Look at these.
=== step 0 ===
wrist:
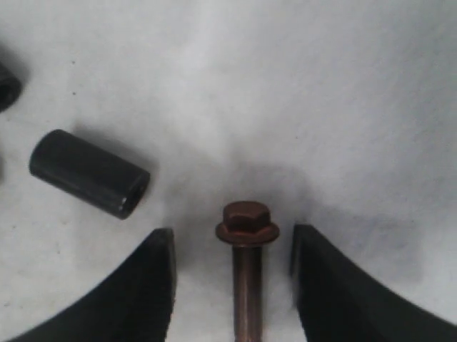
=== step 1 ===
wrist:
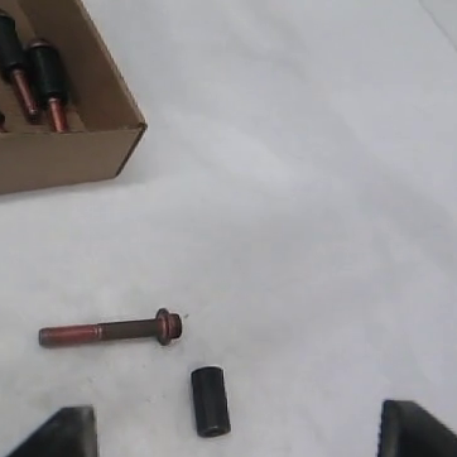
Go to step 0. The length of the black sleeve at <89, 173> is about 3.6 cm.
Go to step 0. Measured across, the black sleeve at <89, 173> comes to 1.7 cm.
